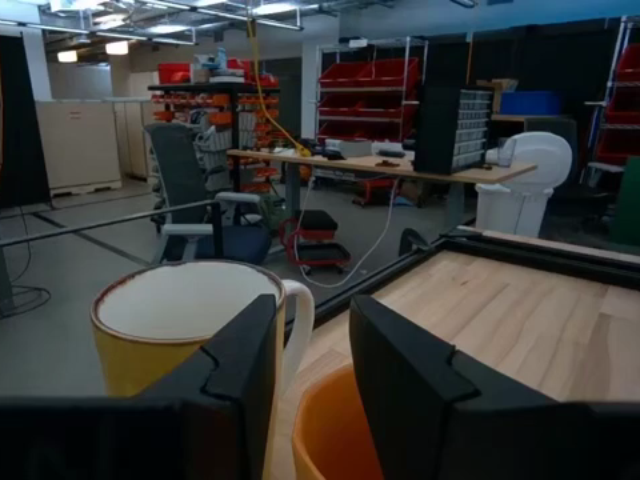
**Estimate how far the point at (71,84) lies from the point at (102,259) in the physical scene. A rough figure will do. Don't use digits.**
two hundred eighty-three centimetres

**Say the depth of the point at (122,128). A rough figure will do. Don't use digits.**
four hundred ninety-five centimetres

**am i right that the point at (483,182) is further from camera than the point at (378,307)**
yep

